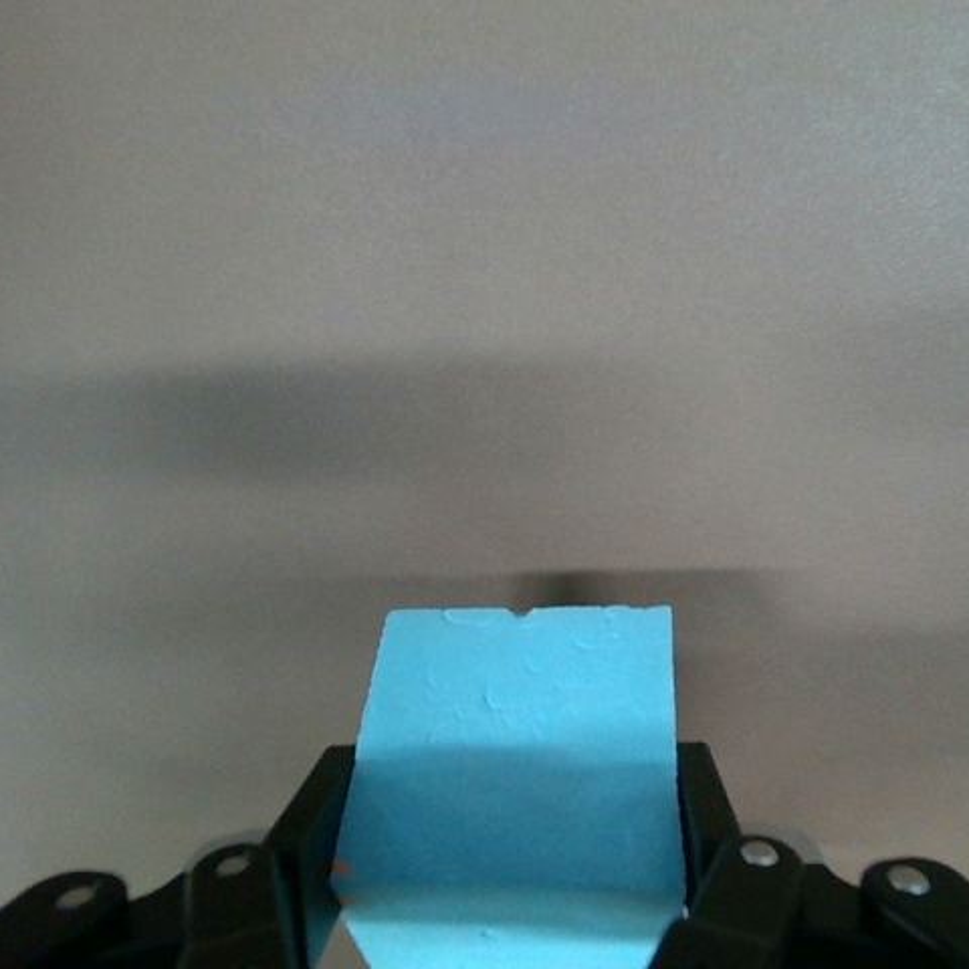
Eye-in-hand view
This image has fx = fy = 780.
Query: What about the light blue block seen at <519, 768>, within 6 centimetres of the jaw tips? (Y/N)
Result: Y
